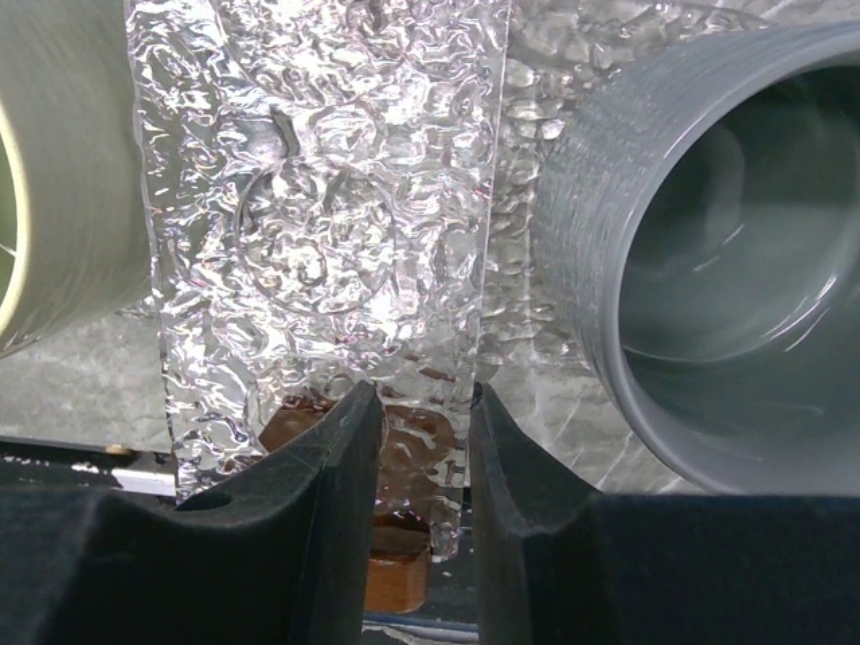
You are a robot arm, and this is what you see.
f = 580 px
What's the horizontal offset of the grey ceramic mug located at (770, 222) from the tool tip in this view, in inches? Probably 4.2 in to the right.
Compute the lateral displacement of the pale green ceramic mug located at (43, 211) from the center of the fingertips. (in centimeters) For the pale green ceramic mug located at (43, 211): 6.8 cm to the left.
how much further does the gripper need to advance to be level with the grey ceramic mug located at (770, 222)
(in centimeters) Roughly 6.0 cm ahead of the tips.
